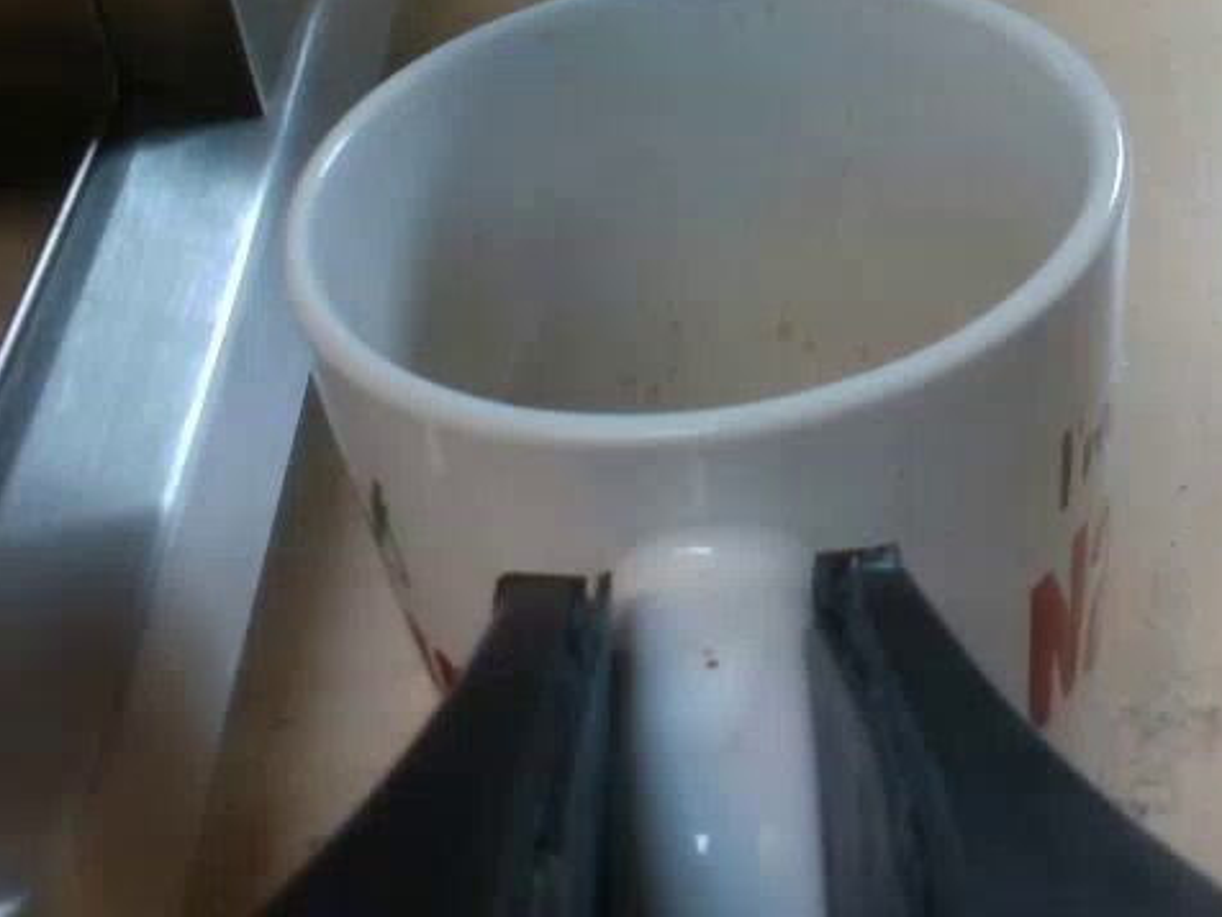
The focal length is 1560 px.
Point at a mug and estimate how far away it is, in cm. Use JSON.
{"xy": [704, 278], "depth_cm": 19.7}
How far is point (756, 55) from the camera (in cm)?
18.2
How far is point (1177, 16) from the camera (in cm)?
34.7
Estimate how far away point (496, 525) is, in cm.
13.7
